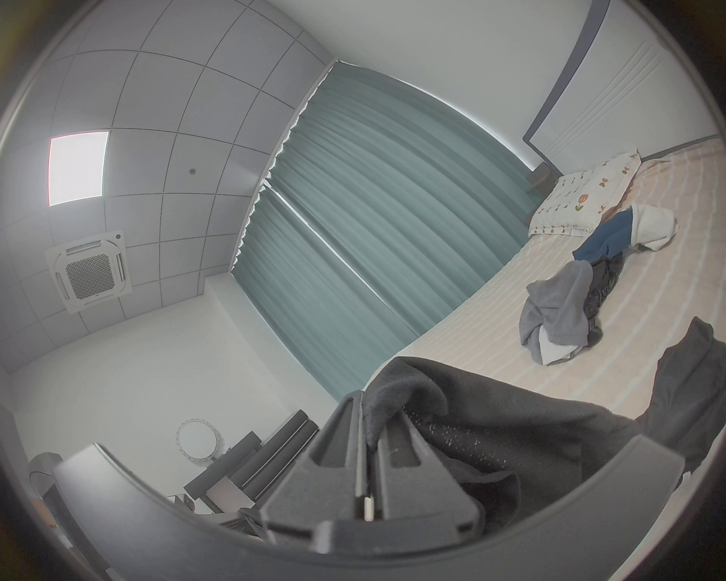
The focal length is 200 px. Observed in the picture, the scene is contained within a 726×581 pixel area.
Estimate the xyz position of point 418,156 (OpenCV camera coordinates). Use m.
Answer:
(0.465, -1.113, 1.401)

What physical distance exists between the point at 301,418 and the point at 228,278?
241.1cm

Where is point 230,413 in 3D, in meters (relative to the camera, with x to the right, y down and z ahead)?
(-1.667, 1.543, 1.923)

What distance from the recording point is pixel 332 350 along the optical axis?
233.2cm

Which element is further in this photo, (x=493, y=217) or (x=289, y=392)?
(x=289, y=392)

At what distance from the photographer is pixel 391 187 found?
1563 mm

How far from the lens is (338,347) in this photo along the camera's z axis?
2.277m

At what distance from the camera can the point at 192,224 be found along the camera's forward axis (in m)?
1.784

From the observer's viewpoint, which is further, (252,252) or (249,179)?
(252,252)

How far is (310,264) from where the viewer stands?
7.035ft

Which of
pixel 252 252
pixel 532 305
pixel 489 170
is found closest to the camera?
pixel 532 305

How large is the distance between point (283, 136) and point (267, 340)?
8.739ft

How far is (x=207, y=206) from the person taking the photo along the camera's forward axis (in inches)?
70.96

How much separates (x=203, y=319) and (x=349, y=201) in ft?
9.001

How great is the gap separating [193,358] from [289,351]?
138.7 centimetres

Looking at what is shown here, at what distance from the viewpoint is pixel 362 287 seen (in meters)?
1.935

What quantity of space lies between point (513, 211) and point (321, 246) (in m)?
1.787

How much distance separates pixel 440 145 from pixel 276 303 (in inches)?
102.88

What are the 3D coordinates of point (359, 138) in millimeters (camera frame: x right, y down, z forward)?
(-32, -1419, 1546)

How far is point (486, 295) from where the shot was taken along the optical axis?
0.995 metres

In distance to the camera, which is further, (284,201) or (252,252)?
(252,252)

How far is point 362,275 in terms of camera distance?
6.257ft

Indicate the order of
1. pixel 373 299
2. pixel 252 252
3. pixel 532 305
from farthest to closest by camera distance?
1. pixel 252 252
2. pixel 373 299
3. pixel 532 305
